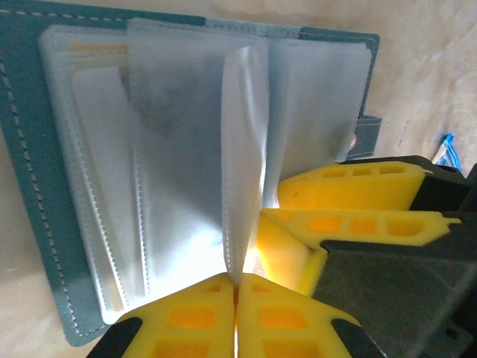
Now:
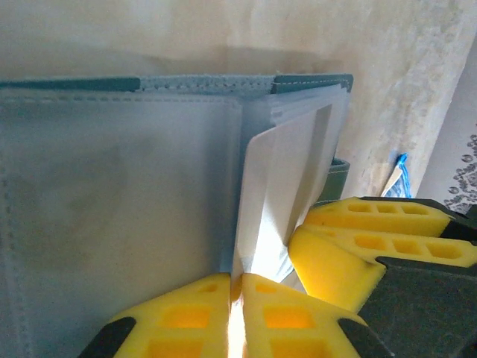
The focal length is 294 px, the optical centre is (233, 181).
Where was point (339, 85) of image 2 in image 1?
[364, 44]
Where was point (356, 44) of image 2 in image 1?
[382, 12]
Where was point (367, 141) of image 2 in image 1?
[402, 109]
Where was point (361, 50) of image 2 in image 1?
[388, 18]
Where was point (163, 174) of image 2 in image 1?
[219, 80]
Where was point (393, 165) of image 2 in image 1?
[438, 144]
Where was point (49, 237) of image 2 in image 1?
[151, 103]
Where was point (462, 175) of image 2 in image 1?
out of view
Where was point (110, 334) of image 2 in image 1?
on the gripper
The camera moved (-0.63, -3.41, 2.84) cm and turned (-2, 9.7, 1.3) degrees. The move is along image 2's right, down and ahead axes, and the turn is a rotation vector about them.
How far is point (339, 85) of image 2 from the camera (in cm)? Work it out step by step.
Match in image 1: (364, 44)
Lens distortion: small
Corrected for the turn = (364, 44) rotated by (2, -9.7, -1.3) degrees = (307, 37)
Shift in y = 37 − 85 = -48 px
Pixels from centre = 37 − 181 = -144 px
Depth = (focal length × move down − pixels from centre × move ahead) ÷ shift = (294 × (-3.41) − (-144) × 2.84) ÷ (-48) = (-1002.54 − (-408.96)) ÷ (-48) = -593.58 ÷ (-48) = 12.4 cm
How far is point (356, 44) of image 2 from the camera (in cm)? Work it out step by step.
Match in image 1: (382, 12)
Lens distortion: small
Corrected for the turn = (382, 12) rotated by (2, -9.7, -1.3) degrees = (322, 7)
Shift in y = 7 − 44 = -37 px
Pixels from centre = 7 − 181 = -174 px
Depth = (focal length × move down − pixels from centre × move ahead) ÷ shift = (294 × (-3.41) − (-174) × 2.84) ÷ (-37) = (-1002.54 − (-494.16)) ÷ (-37) = -508.38 ÷ (-37) = 13.7 cm
